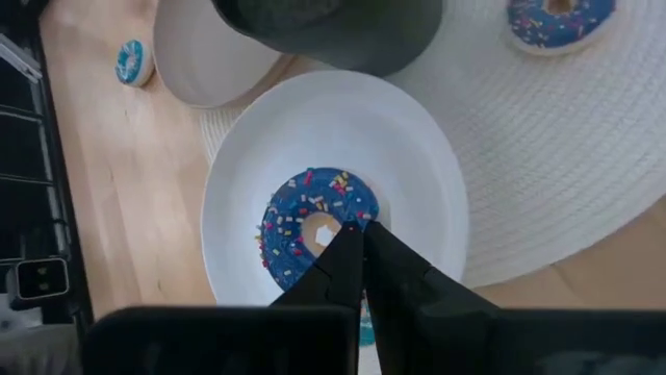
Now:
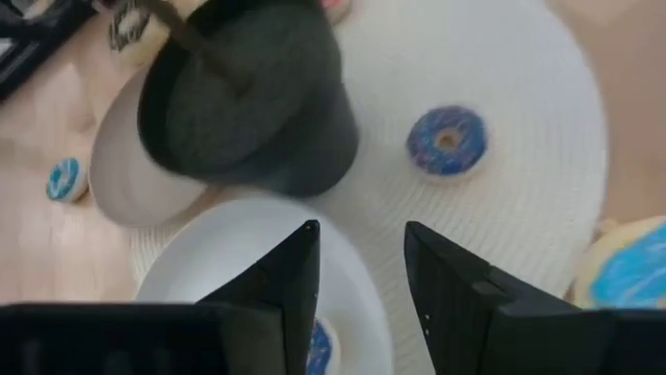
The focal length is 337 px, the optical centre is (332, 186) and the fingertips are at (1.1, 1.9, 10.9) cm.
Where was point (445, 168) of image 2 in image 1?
[553, 36]
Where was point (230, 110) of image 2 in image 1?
out of view
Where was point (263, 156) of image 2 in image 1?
[340, 18]
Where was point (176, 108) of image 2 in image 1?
out of view
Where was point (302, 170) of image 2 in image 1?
[381, 38]
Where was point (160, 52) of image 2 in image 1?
out of view
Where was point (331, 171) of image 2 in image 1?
[411, 43]
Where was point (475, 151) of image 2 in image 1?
[596, 15]
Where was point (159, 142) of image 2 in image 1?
[230, 3]
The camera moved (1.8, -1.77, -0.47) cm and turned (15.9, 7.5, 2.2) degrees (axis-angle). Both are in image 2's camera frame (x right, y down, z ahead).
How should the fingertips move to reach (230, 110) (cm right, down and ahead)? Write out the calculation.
Match in image 1: out of view, so can't triangulate
Depth: about 18.5 cm
Right of the camera = (x - centre x) * depth / focal length = (230 - 332) * 18.5 / 337 = -5.6 cm
Down from the camera = (y - centre y) * depth / focal length = (110 - 186) * 18.5 / 337 = -4.2 cm
Offset = (right, down, depth) - fingertips = (-5.6, -4.2, 18.5) - (1.1, 1.9, 10.9) = (-6.7, -6.1, 7.6) cm
Between the fingers? no
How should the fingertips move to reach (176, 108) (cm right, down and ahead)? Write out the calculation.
Match in image 1: out of view, so can't triangulate
Depth: about 20.0 cm
Right of the camera = (x - centre x) * depth / focal length = (176 - 332) * 20.0 / 337 = -9.3 cm
Down from the camera = (y - centre y) * depth / focal length = (108 - 186) * 20.0 / 337 = -4.6 cm
Offset = (right, down, depth) - fingertips = (-9.3, -4.6, 20.0) - (1.1, 1.9, 10.9) = (-10.4, -6.5, 9.1) cm
Between the fingers? no
